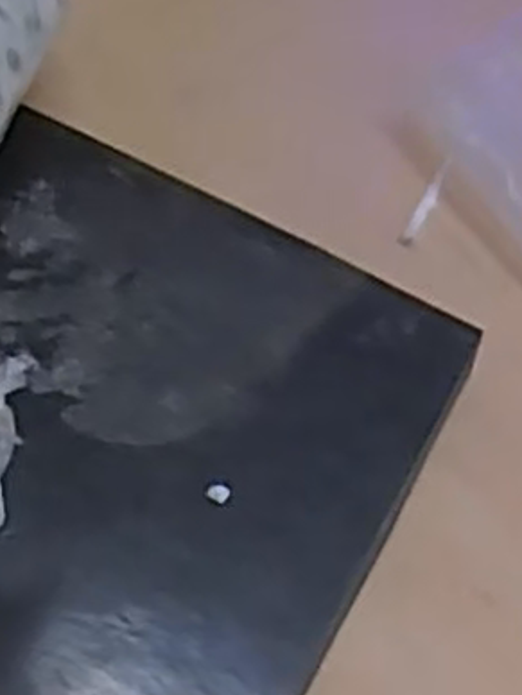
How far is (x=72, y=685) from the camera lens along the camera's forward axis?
308mm

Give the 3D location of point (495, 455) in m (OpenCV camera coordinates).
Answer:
(0.071, 0.033, 0.379)

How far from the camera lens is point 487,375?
1.292ft

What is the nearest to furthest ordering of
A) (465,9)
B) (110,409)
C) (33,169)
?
(110,409)
(33,169)
(465,9)

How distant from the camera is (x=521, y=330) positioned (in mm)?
404

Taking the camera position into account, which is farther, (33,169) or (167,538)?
(33,169)

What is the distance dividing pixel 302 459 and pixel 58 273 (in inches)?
3.67

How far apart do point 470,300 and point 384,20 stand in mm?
116

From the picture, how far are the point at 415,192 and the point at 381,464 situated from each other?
0.113m

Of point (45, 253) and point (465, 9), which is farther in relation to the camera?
point (465, 9)

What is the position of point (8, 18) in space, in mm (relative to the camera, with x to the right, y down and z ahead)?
(-71, -90, 358)

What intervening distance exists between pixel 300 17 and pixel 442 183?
83mm

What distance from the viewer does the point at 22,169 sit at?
392 millimetres

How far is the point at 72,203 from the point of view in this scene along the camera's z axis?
0.388 m

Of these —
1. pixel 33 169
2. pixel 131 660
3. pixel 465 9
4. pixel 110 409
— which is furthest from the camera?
pixel 465 9

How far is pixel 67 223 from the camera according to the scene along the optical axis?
1.260ft

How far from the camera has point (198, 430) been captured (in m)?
0.353

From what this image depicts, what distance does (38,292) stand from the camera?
1.216 feet

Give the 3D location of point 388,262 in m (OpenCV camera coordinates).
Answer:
(0.041, -0.027, 0.414)

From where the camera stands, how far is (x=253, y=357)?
36.6 centimetres

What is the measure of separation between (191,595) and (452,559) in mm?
82

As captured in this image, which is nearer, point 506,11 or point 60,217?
point 60,217

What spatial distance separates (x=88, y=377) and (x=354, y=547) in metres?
0.091
